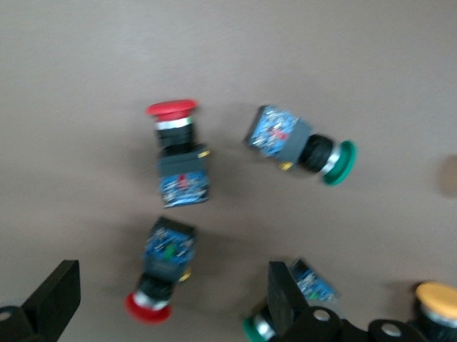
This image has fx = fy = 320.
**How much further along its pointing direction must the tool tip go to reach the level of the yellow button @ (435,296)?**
That'd be 103 millimetres.

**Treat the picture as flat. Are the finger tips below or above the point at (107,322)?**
In the picture, the finger tips are above the point at (107,322).

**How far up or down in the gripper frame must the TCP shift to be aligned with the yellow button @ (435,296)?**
Jog 75 millimetres down.

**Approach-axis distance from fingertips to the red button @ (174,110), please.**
78 millimetres or so.

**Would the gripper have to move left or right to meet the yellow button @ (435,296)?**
For the yellow button @ (435,296), it's right.

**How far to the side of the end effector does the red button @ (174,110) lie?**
It's 5 millimetres left.

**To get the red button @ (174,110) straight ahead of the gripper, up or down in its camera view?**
It's up.

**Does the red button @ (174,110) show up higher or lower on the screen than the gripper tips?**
In the shot, the red button @ (174,110) appears higher than the gripper tips.

